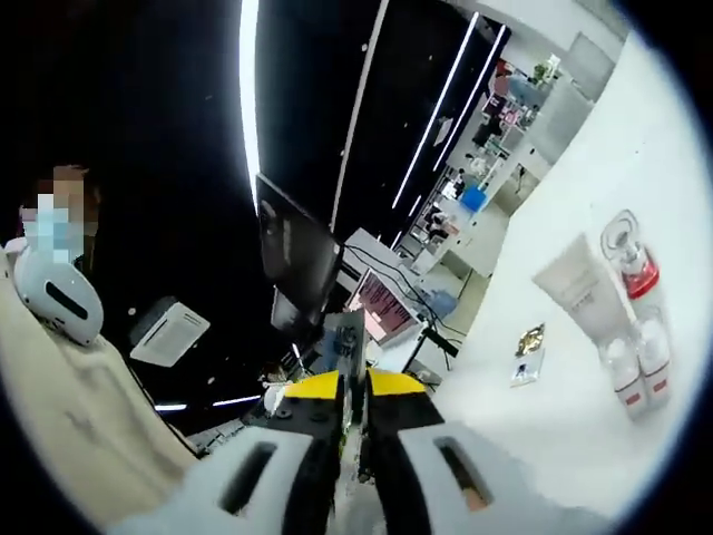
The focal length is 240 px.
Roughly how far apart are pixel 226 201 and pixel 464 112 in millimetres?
5180

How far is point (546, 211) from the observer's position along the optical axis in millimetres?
564

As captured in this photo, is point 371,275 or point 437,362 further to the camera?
point 437,362

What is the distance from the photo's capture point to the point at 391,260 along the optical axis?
418.0 cm

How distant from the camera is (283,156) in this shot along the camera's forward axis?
7.665ft

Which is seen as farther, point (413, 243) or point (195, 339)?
point (413, 243)

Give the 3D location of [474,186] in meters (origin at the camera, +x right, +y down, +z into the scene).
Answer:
(1.504, -1.007, 2.538)

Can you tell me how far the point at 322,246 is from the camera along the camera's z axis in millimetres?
582

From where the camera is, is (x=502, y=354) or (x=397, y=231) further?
(x=397, y=231)

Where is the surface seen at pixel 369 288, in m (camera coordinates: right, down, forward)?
(0.049, 0.067, 0.744)

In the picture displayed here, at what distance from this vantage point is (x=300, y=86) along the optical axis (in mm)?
1762

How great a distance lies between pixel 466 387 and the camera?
1.393 ft

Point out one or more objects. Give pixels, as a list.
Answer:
- tube [585,295]

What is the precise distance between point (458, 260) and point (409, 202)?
2685mm

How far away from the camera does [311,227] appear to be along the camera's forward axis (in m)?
0.565

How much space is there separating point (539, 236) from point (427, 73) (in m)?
3.976

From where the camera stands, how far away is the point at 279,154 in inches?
89.06

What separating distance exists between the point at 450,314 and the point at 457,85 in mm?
4640
